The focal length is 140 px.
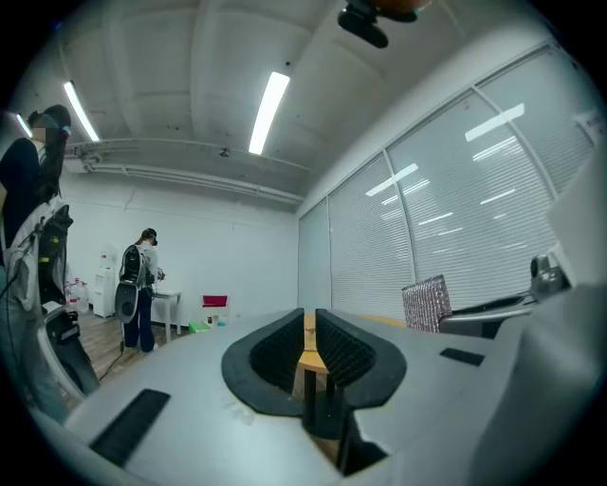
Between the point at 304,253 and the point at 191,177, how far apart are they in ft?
8.476

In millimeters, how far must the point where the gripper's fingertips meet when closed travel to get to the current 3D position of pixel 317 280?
2117

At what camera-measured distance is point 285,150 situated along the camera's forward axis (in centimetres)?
266.4

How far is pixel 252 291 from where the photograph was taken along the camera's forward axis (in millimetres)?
2532

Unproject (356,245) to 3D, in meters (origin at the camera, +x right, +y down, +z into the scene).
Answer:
(0.554, 0.040, 1.546)

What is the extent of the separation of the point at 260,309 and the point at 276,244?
1.342m

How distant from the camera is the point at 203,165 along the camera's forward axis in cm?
240.2

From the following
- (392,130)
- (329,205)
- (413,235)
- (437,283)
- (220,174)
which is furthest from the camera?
(220,174)

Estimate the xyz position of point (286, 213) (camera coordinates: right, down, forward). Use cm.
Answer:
(-45.0, -66.5, 326.2)

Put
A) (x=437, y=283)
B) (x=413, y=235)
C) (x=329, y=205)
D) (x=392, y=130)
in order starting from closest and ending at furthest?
(x=437, y=283) → (x=413, y=235) → (x=392, y=130) → (x=329, y=205)

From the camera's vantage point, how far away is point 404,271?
100.4cm

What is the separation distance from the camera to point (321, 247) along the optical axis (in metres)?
2.179

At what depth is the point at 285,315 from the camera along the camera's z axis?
0.322 ft

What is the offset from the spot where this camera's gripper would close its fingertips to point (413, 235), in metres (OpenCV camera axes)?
(0.830, -0.100, 0.866)

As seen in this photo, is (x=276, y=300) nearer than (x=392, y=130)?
No

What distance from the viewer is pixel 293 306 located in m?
2.719

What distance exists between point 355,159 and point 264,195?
1.838 m

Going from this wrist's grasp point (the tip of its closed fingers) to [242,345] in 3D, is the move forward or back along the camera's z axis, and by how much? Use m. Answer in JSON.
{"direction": "back", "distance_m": 0.049}

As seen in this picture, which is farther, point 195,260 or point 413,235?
point 195,260

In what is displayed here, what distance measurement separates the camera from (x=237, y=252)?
260.3 centimetres

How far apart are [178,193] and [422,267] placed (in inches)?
156.10

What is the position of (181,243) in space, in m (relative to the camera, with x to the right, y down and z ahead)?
(-2.308, 0.032, 2.164)

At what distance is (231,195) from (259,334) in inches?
131.92

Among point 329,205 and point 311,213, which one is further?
point 311,213

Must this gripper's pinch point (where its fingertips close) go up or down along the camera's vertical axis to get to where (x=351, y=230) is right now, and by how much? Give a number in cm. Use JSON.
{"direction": "up", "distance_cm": 19.1}

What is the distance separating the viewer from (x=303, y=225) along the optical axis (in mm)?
2957

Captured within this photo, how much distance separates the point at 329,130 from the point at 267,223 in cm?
221.6
